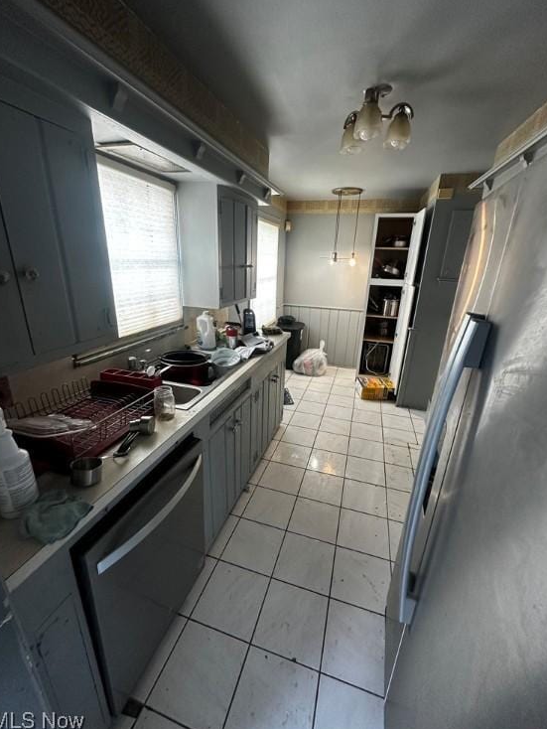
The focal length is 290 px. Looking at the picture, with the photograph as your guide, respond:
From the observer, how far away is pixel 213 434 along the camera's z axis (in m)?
1.55

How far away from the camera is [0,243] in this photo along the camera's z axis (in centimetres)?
81

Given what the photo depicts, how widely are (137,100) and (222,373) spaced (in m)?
1.35

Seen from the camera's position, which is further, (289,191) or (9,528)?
(289,191)

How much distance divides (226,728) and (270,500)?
1093mm

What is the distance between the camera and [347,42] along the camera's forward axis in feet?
3.87

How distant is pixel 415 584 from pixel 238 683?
3.23ft

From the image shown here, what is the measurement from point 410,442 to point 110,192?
10.1ft

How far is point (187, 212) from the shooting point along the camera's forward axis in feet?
6.69

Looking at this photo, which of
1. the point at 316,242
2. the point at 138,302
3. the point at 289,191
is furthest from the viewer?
the point at 316,242

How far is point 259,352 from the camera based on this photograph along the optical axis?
2.21 m

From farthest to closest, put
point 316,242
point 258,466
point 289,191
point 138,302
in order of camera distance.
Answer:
point 316,242, point 289,191, point 258,466, point 138,302

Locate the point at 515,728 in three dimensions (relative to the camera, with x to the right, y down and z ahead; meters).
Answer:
(0.27, 0.41, 0.34)

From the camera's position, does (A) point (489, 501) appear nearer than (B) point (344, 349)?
Yes

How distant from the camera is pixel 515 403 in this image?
44 centimetres

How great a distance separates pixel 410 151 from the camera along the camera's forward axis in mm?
2312

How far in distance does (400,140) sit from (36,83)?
161 centimetres

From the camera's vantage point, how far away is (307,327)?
4.84 meters

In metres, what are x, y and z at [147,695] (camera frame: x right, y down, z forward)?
(-0.49, 1.30, 1.16)

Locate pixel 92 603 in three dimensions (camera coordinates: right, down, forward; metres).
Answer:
(-0.53, 0.69, 0.86)

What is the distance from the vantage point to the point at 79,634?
2.79 ft

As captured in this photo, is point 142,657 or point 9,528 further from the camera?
point 142,657

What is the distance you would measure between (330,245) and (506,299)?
418 cm
